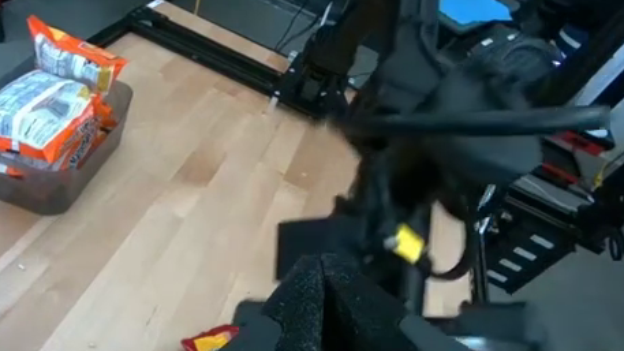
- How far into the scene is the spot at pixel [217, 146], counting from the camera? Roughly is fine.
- 69 cm
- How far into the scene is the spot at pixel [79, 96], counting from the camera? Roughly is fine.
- 49 cm
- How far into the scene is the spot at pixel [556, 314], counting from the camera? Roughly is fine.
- 209 cm
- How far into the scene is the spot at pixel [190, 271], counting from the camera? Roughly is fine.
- 51 cm
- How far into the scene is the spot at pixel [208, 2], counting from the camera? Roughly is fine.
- 305 cm
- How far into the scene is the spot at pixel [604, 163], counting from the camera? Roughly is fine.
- 330 cm
